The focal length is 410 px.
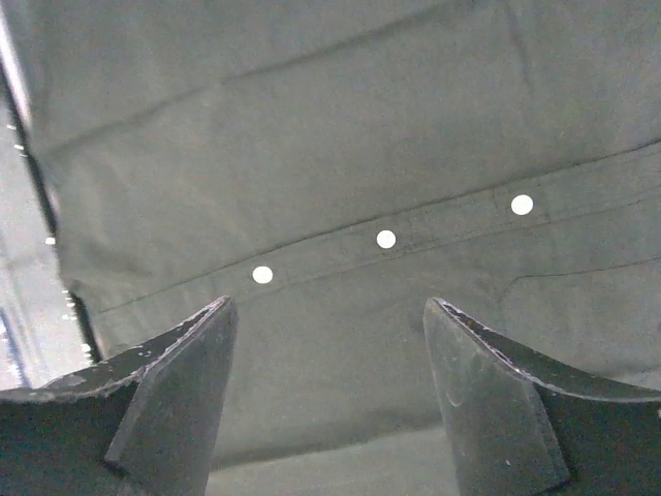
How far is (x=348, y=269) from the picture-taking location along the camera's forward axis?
277mm

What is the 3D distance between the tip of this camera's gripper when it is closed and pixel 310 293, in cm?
13.5

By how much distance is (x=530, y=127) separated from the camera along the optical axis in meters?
0.244

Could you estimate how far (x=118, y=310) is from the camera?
0.296 meters

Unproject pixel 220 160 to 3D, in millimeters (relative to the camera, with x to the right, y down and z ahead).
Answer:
(-77, -62, 272)

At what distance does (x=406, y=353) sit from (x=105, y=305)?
0.729 ft

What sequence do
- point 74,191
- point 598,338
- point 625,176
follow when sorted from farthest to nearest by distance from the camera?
1. point 74,191
2. point 598,338
3. point 625,176

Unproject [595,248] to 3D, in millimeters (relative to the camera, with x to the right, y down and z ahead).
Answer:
(158, -2, 242)

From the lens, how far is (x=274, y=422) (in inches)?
11.84

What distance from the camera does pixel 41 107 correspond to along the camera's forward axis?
0.280m

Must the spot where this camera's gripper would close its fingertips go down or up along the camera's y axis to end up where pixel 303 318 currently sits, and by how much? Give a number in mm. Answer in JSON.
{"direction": "down", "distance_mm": 27}

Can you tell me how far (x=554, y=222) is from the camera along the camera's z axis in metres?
0.245

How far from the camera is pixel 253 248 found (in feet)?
0.923

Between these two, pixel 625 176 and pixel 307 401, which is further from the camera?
pixel 307 401

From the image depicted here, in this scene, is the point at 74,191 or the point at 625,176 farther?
the point at 74,191

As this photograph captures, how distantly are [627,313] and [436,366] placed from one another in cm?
18.4

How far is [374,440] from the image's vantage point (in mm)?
292

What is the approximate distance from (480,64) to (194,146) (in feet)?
0.623

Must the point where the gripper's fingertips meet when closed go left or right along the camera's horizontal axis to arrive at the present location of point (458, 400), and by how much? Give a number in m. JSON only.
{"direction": "right", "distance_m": 0.036}

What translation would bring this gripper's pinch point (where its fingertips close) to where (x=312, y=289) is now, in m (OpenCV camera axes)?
(-0.014, 0.007, 0.133)

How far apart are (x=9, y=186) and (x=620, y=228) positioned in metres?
0.413

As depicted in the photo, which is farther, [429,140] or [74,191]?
[74,191]

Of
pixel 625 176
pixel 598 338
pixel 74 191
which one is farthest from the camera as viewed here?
pixel 74 191

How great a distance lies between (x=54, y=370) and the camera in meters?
0.315

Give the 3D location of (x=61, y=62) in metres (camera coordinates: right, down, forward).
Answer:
(-0.187, -0.130, 0.273)

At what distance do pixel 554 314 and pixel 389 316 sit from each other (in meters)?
0.106

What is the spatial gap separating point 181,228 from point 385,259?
0.144 metres
